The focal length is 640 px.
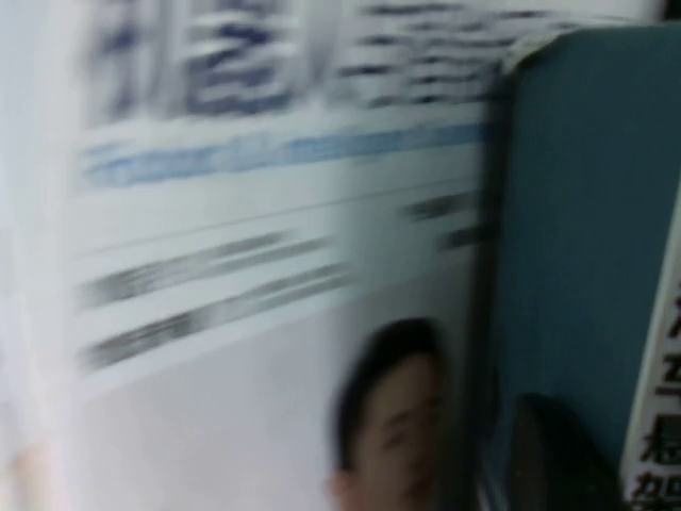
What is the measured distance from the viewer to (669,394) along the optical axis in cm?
8.9

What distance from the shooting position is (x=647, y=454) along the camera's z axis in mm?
92

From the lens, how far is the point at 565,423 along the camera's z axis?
0.327 feet

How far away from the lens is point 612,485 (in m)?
0.082

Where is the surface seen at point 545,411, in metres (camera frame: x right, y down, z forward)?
(0.034, 0.024, 0.104)

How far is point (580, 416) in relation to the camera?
10.5cm

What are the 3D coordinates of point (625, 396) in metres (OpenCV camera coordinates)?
(0.042, 0.019, 0.093)

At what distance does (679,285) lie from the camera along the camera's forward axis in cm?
8.5

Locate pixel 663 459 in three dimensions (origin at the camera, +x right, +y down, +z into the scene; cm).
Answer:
(4.7, 2.8, 9.1)

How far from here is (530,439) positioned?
0.099 m

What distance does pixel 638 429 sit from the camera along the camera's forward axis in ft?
0.299

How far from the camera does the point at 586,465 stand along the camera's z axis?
0.283ft
